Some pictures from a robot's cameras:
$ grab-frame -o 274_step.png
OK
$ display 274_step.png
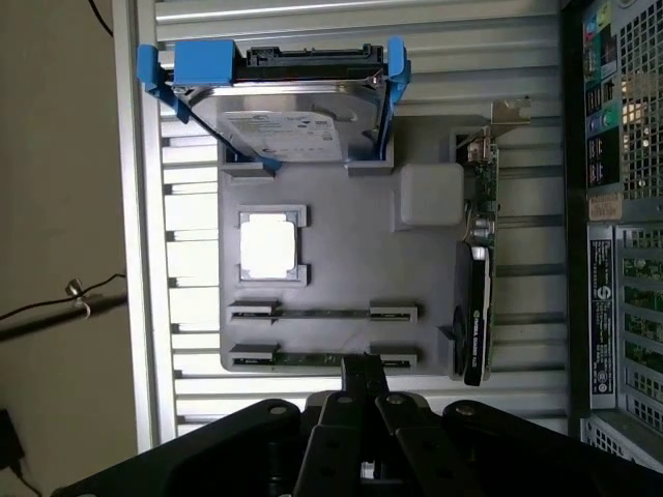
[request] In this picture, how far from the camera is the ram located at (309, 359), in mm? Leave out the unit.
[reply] 320
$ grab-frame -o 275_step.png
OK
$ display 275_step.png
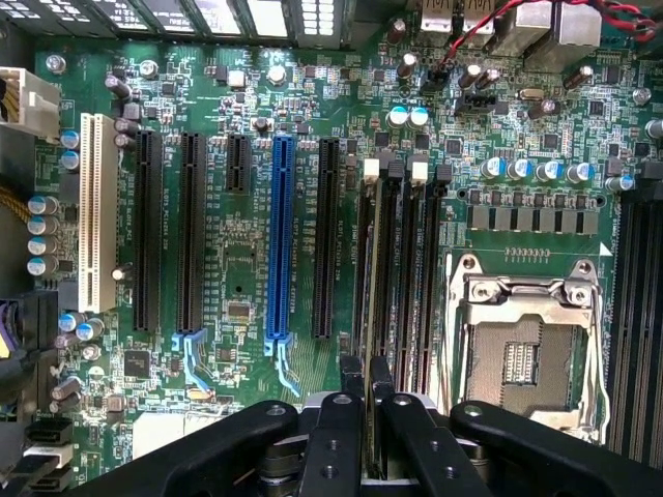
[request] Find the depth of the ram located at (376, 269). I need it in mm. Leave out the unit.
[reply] 187
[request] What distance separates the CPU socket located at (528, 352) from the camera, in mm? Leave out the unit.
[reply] 192
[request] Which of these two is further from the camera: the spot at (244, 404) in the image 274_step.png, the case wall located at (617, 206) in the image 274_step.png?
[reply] spot at (244, 404) in the image 274_step.png
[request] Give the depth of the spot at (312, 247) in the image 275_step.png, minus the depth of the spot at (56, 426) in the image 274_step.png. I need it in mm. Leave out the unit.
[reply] -1073
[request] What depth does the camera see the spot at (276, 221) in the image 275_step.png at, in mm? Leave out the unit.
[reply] 179
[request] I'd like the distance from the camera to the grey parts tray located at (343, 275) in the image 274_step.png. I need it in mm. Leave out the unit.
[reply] 328
